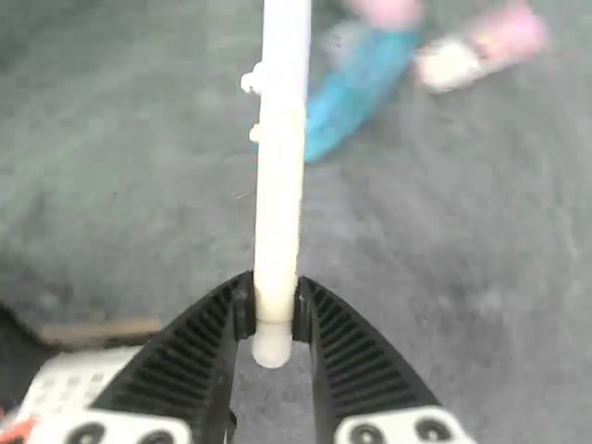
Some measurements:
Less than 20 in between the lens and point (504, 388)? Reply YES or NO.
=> YES.
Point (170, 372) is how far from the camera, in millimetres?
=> Approximately 89 mm.
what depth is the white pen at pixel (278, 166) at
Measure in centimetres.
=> Approximately 11.6 cm.
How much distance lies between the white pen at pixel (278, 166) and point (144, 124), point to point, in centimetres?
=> Approximately 10.6 cm.
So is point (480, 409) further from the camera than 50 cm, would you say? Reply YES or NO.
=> NO.
